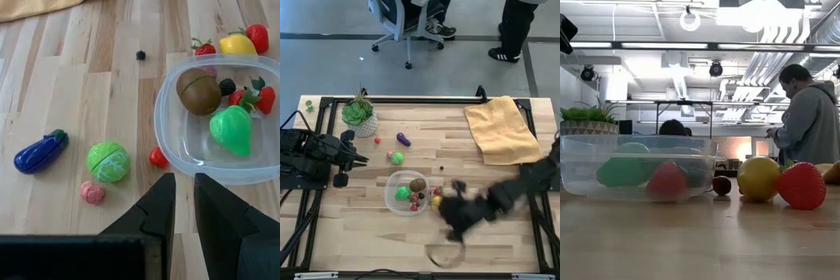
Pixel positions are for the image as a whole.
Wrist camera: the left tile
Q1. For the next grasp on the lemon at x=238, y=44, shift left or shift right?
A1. right

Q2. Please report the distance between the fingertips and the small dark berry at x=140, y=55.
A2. about 13.0in

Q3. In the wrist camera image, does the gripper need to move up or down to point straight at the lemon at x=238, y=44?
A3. up

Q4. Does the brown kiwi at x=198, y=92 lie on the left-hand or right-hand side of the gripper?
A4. right

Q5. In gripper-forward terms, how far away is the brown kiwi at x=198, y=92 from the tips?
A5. about 9.1in

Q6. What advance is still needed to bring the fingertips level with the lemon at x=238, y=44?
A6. about 11.7in

